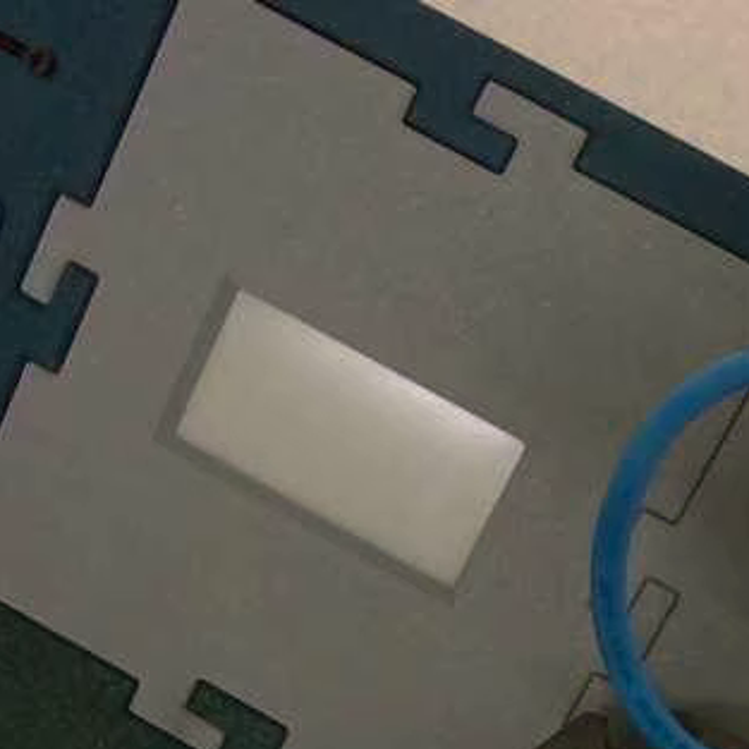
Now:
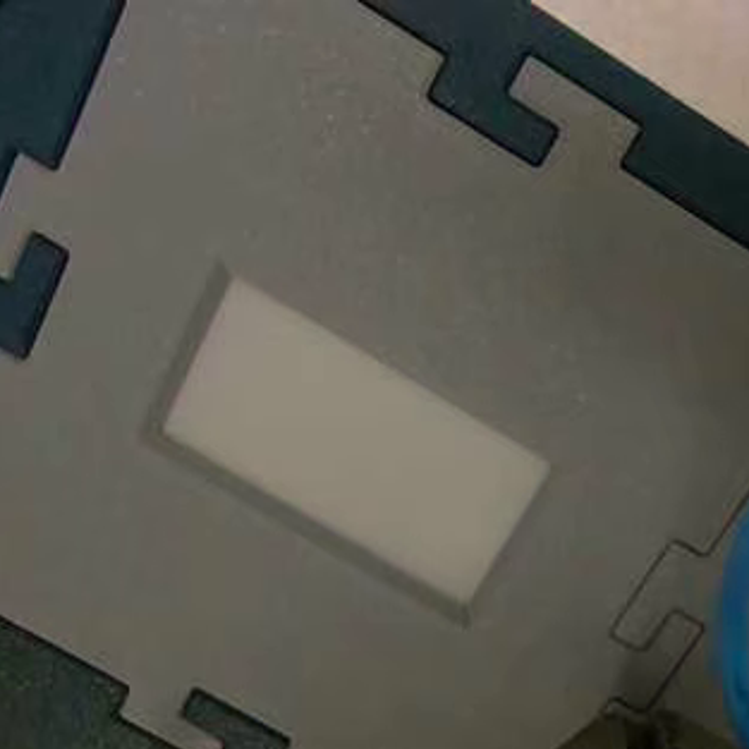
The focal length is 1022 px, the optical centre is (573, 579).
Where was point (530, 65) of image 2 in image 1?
[490, 88]
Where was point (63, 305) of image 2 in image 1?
[91, 323]
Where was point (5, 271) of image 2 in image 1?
[44, 297]
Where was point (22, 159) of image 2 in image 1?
[63, 199]
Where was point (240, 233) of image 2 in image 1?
[244, 250]
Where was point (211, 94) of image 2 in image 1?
[221, 134]
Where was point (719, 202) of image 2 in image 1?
[663, 192]
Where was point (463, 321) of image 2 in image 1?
[440, 315]
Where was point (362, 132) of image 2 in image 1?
[348, 156]
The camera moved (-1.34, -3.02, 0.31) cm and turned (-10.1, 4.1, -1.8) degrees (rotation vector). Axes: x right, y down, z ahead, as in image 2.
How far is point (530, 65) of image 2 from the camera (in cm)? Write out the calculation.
Match in image 1: (490, 88)
Lens distortion: small
Corrected for the turn = (490, 88) rotated by (10.1, -4.1, 1.8) degrees = (423, -167)
Shift in y = -167 - 65 = -232 px
Pixels from centre = -167 - 579 = -746 px
Depth = (focal length × move down - pixels from centre × move ahead) / shift = (1022 × (-3.02) - (-746) × 0.31) / (-232) = (-3086.44 - (-231.26)) / (-232) = -2855.18 / (-232) = 12.3 cm
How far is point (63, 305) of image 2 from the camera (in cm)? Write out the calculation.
Match in image 1: (91, 323)
Lens distortion: small
Corrected for the turn = (91, 323) rotated by (10.1, -4.1, 1.8) degrees = (-26, 87)
Shift in y = 87 - 305 = -218 px
Pixels from centre = 87 - 579 = -492 px
Depth = (focal length × move down - pixels from centre × move ahead) / shift = (1022 × (-3.02) - (-492) × 0.31) / (-218) = (-3086.44 - (-152.52)) / (-218) = -2933.92 / (-218) = 13.5 cm
